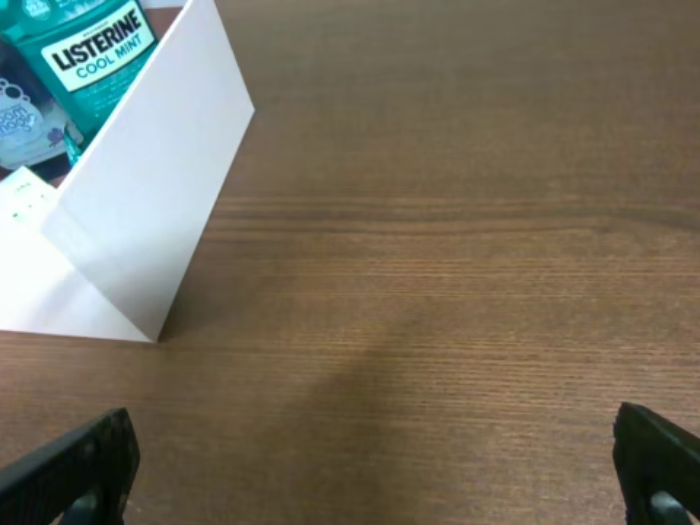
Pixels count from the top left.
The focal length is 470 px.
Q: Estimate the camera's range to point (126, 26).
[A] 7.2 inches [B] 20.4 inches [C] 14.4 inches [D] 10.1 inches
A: D
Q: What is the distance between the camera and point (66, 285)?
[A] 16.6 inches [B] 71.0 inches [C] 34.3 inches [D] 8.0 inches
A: D
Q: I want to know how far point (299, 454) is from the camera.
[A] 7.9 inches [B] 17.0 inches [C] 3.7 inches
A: A
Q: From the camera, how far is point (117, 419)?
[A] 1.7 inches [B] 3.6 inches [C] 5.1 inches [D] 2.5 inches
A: B
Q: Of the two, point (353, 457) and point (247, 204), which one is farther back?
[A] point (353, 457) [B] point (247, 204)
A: B
